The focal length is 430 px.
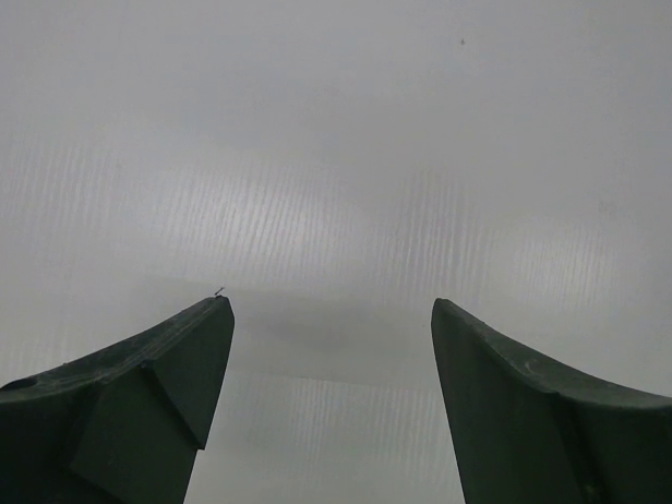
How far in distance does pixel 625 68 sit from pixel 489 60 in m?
0.11

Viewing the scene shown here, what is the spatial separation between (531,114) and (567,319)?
0.470 ft

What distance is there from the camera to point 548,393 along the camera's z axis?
0.07 meters

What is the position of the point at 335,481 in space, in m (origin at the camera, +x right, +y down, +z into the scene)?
(-0.001, 0.141, 0.260)

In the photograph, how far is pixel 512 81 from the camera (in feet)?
0.96

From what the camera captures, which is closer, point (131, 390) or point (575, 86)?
point (131, 390)

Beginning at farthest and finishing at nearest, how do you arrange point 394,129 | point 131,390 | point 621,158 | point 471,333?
point 621,158
point 394,129
point 471,333
point 131,390

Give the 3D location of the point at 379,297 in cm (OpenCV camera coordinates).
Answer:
(2.7, 2.8, 27.0)

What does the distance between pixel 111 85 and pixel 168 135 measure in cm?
4.4

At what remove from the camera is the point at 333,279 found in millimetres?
266

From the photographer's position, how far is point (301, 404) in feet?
0.85

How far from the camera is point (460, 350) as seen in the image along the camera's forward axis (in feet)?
0.37

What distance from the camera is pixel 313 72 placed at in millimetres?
271

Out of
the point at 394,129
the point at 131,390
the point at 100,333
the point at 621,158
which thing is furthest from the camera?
the point at 621,158

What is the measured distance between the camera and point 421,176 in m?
0.28

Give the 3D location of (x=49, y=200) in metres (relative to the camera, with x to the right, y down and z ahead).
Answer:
(-0.163, -0.030, 0.245)

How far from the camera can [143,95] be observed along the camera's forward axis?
25.6 cm

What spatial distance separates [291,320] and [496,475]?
0.19 m

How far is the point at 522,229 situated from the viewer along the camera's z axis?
28.7 cm

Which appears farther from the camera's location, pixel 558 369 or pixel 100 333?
pixel 100 333

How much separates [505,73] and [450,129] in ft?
0.19

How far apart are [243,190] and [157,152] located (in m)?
0.06

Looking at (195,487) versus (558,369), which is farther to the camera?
(195,487)
